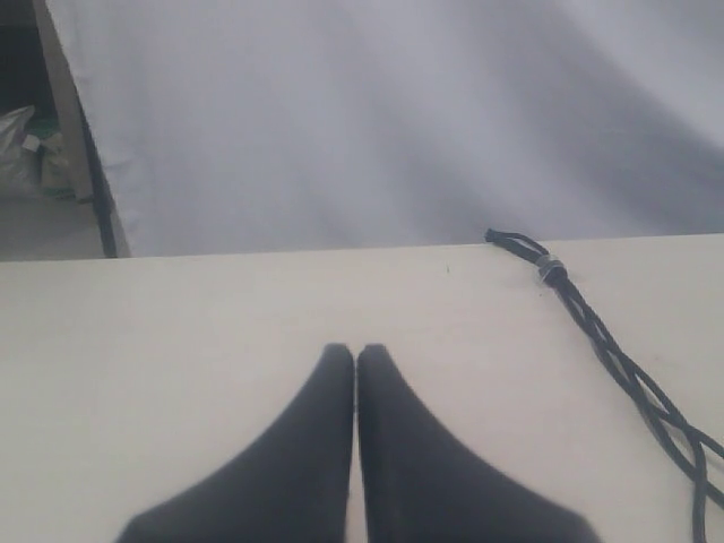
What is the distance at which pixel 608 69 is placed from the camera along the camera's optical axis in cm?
77.9

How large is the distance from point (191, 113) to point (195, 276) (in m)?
0.225

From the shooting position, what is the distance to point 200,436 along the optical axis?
39.9 cm

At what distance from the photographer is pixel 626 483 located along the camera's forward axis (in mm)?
370

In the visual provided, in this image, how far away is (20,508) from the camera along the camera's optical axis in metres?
0.341

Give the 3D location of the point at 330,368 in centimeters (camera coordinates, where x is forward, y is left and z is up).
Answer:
(10.6, 0.6, -2.3)

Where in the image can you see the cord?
[617,356]

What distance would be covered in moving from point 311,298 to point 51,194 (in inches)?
59.01

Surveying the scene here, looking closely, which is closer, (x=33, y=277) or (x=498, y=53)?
(x=33, y=277)

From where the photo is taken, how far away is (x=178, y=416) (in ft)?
1.366

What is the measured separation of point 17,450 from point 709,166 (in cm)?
93.1

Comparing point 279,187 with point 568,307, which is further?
point 279,187

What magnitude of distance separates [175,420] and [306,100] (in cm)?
44.9

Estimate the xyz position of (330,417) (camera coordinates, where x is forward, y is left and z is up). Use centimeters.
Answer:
(8.4, 0.4, -2.6)

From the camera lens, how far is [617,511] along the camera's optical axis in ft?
1.149

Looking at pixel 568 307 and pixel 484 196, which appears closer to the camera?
pixel 568 307

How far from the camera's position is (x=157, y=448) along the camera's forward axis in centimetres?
38.8

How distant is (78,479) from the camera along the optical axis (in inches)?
14.28
